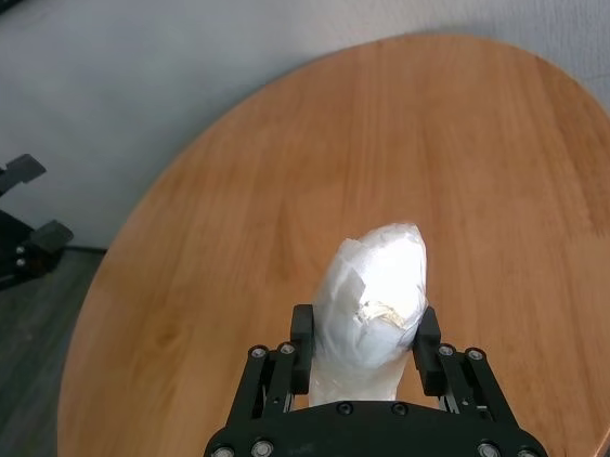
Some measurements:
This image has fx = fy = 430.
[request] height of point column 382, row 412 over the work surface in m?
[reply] Approx. 0.175 m.
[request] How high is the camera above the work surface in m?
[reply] Approx. 0.283 m.
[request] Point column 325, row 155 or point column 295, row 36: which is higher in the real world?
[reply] Point column 295, row 36.
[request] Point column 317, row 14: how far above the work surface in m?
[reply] Approx. 0.057 m.
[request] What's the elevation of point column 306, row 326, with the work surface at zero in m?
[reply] Approx. 0.160 m.
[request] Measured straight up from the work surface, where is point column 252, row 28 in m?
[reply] Approx. 0.068 m.
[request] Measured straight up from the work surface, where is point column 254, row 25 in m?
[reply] Approx. 0.070 m.
